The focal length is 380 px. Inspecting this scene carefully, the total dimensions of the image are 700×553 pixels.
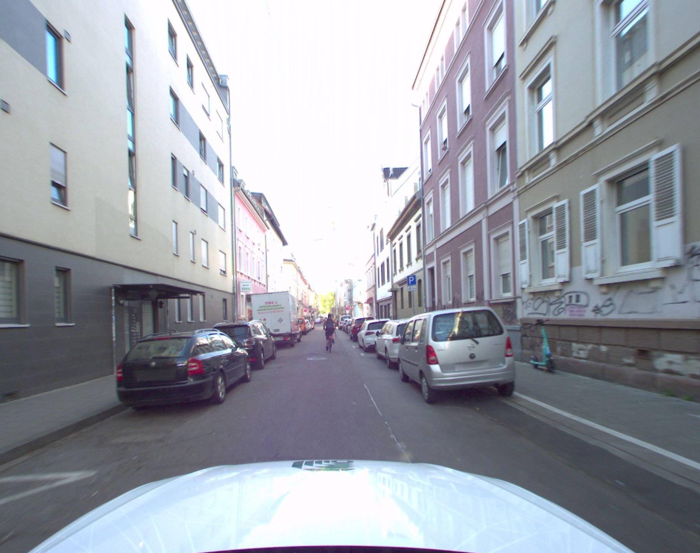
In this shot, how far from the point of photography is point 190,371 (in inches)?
240

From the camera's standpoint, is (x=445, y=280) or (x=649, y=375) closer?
(x=649, y=375)

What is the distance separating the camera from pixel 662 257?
6.57 metres

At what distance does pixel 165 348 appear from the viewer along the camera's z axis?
6465mm

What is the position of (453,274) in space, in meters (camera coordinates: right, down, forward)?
(4.36, -0.02, 16.74)

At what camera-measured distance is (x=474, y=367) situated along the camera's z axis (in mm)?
6625

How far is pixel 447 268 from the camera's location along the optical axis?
1807 centimetres

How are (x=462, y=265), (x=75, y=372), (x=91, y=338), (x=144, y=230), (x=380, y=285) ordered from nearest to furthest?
(x=75, y=372)
(x=91, y=338)
(x=144, y=230)
(x=462, y=265)
(x=380, y=285)

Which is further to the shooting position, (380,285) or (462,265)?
(380,285)

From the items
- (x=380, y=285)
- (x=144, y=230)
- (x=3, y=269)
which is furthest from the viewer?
(x=380, y=285)

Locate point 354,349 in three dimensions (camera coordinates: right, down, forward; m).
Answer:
(0.11, 3.53, 17.98)

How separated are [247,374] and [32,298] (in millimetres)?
4963

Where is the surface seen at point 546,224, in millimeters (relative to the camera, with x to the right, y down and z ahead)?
(5163, -1298, 10718)

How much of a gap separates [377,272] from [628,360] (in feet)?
114

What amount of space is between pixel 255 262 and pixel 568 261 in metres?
27.9

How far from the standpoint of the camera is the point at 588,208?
835cm

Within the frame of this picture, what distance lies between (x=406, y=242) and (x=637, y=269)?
65.0ft

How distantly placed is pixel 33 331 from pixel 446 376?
8.57 m

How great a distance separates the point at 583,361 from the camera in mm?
8329

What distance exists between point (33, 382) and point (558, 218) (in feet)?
40.5

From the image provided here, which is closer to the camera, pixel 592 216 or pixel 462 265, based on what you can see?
pixel 592 216

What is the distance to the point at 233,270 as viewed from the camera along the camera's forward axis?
25189 millimetres

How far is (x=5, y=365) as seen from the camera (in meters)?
6.65
